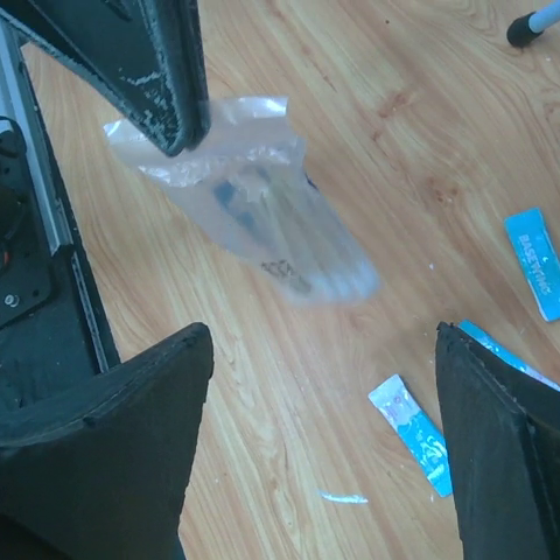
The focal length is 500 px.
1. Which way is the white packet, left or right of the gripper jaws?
Left.
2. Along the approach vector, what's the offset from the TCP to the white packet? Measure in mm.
36 mm.
